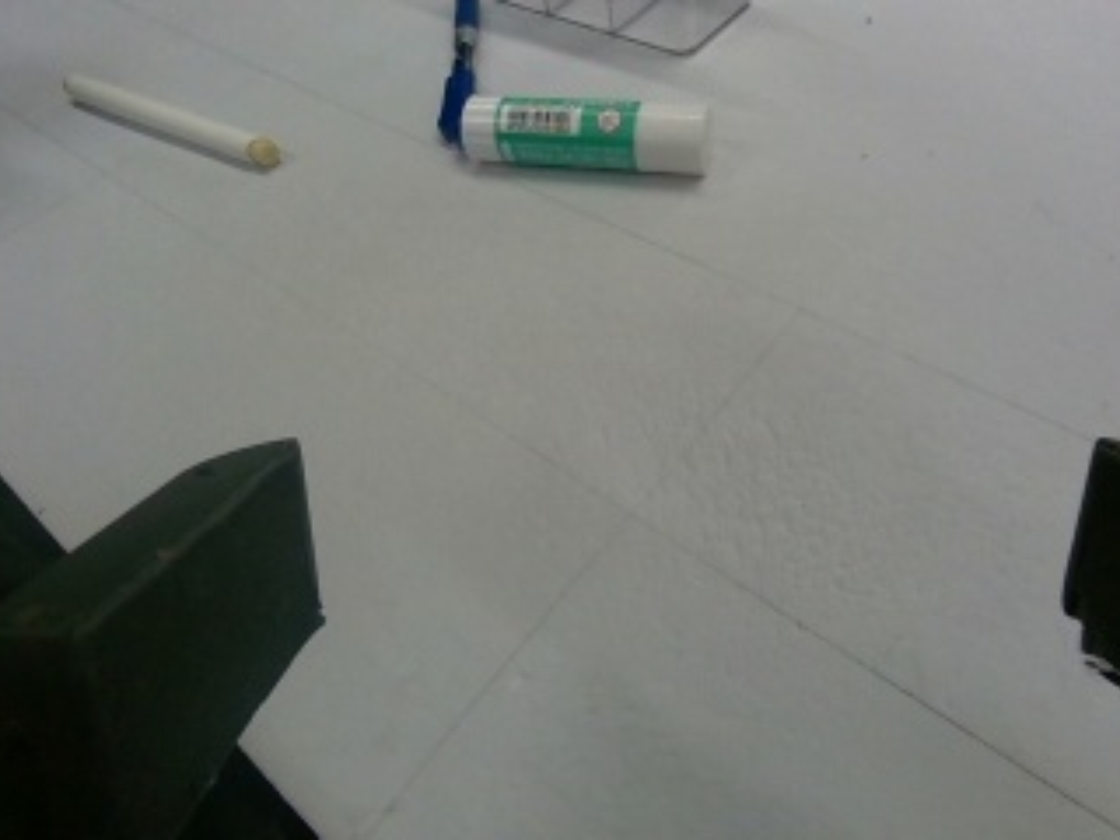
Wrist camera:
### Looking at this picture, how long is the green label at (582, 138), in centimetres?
5.4 centimetres.

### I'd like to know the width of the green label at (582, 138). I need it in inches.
1.0 inches.

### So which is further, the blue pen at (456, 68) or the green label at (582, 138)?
The blue pen.

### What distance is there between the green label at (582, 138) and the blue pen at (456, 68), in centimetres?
9.8 centimetres.

